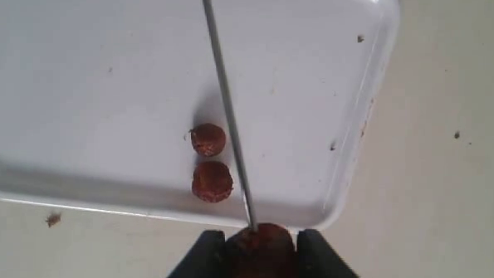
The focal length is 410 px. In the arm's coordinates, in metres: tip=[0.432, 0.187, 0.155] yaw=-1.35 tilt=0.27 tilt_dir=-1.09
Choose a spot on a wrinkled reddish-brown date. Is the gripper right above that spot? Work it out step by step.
Wrinkled reddish-brown date: at (261, 273)
Where the gripper would land: (262, 261)
Error right in the image ≈ -0.002 m
Error up in the image ≈ 0.003 m
Image right, in the arm's axes = (cos(yaw), sin(yaw)) = (cos(-1.35), sin(-1.35)) = (0.219, -0.976)
Image up, in the arm's axes = (-sin(yaw), cos(yaw)) = (0.976, 0.219)
Move = error right · image right + error up · image up = -0.002 · (0.219, -0.976) + 0.003 · (0.976, 0.219) = (0.002, 0.003) m
Goal = tip + move = (0.432, 0.187) + (0.002, 0.003) = (0.434, 0.190) m
Distance to move = √(0.002² + 0.003²) = 0.004 m
Lined up (within 0.02 m)? 0.004 < 0.02, so yes
